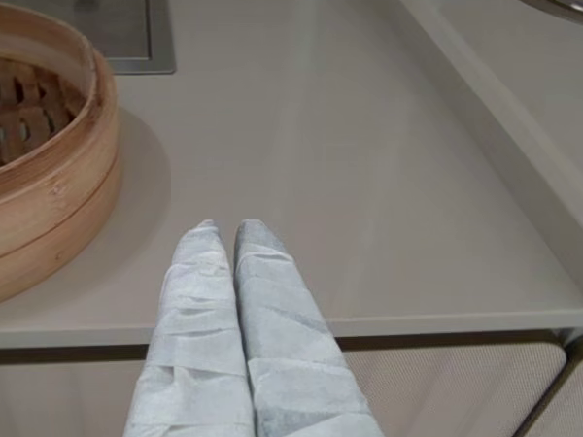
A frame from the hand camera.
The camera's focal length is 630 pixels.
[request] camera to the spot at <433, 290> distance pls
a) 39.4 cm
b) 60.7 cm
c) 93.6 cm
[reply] a
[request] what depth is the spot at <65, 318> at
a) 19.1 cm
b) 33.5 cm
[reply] b
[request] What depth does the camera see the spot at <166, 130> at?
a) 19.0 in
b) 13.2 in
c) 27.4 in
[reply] a
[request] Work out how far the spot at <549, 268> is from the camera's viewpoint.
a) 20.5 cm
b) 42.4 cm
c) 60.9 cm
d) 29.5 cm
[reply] b
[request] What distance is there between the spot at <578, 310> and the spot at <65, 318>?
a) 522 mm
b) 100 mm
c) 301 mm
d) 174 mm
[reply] c
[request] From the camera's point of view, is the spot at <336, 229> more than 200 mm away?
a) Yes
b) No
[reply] a
